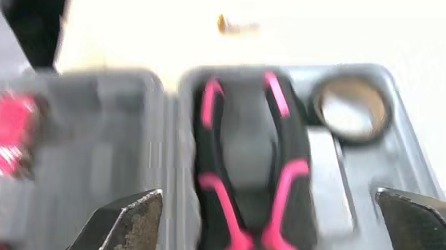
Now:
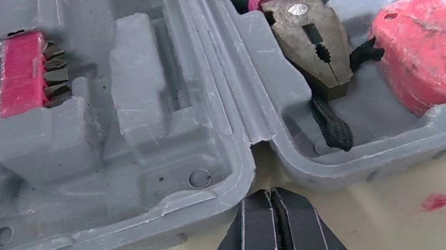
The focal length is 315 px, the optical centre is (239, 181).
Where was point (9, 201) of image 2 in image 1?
out of view
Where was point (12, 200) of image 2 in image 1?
out of view
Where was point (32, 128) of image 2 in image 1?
out of view
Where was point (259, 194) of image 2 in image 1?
out of view
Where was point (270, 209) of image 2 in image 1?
out of view
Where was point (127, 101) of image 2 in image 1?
out of view
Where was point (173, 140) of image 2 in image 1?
out of view
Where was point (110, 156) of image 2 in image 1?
out of view
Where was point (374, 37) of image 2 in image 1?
out of view
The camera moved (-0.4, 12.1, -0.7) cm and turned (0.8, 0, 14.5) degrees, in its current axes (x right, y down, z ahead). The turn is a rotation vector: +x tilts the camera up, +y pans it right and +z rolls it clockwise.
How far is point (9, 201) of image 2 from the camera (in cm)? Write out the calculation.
Same point in image 1: out of view, so can't triangulate
Depth by eye ≈ 10.9 cm
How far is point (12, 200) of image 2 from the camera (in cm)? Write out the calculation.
Same point in image 1: out of view, so can't triangulate
Depth by eye ≈ 10.9 cm
